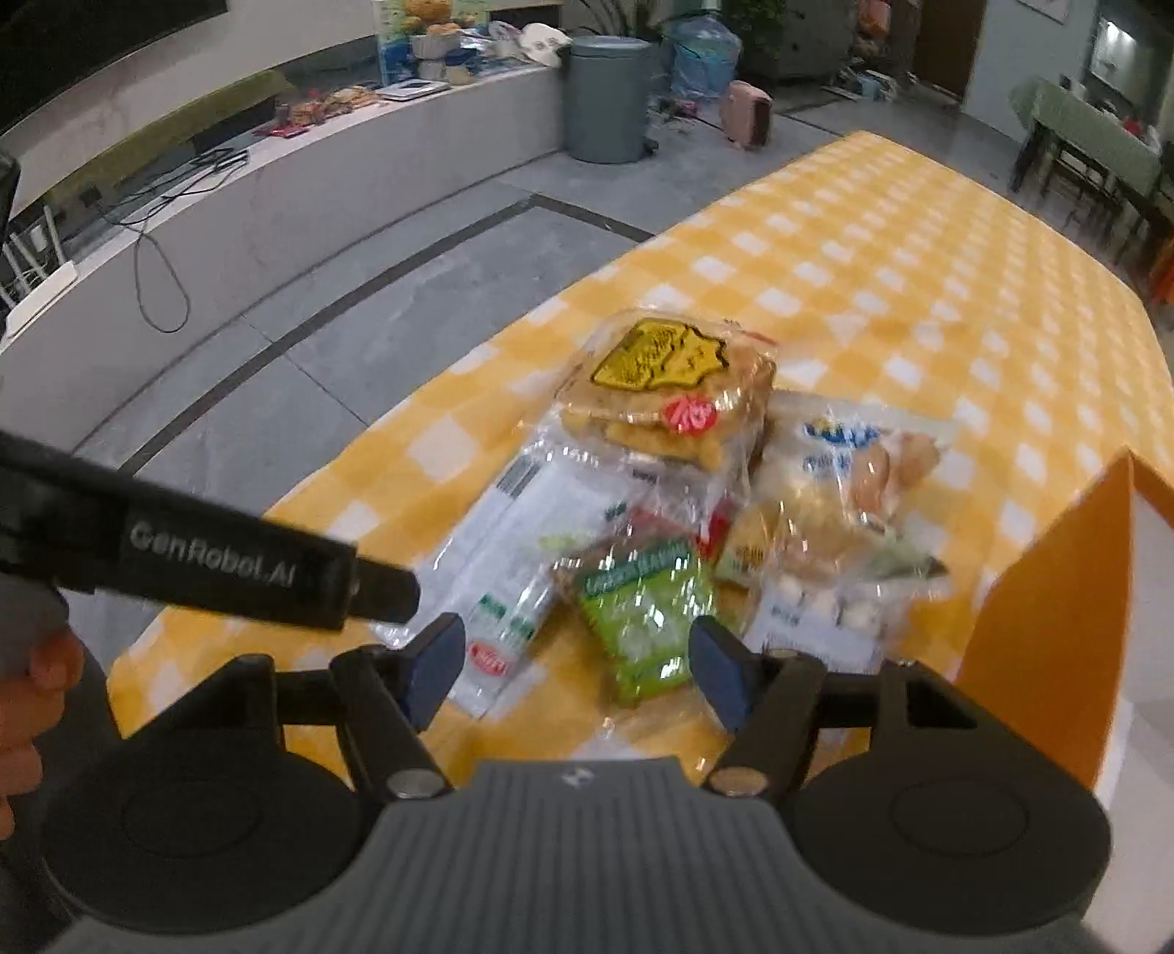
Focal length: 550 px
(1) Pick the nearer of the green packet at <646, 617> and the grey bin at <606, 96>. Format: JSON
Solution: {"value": "green packet"}
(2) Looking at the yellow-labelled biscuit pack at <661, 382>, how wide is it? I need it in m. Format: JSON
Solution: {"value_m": 0.084}
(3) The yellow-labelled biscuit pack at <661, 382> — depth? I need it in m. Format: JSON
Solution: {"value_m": 0.221}
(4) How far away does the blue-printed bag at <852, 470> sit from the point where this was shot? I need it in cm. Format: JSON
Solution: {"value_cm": 21.1}
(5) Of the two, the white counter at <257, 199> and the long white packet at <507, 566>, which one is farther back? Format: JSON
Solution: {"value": "white counter"}
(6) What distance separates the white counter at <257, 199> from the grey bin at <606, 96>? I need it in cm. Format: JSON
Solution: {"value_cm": 97.3}
